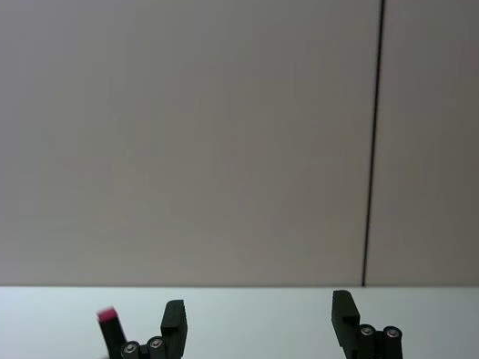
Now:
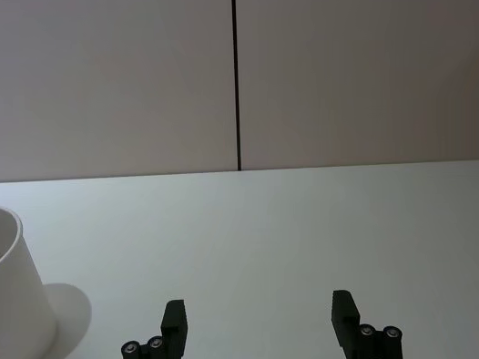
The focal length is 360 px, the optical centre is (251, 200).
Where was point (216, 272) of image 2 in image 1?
out of view
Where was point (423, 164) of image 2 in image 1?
out of view
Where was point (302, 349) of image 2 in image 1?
out of view
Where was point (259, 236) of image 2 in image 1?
out of view
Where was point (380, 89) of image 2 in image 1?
out of view
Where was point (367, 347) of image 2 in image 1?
on the gripper
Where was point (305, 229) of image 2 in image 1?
out of view
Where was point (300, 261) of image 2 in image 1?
out of view
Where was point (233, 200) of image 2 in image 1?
out of view
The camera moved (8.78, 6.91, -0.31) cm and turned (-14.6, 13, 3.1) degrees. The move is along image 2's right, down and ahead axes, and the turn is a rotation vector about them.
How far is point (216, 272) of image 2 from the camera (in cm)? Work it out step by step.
Match in image 1: out of view, so can't triangulate
Depth ≈ 35.0 cm
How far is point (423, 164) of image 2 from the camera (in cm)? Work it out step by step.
Match in image 1: out of view, so can't triangulate
Depth ≈ 48.2 cm
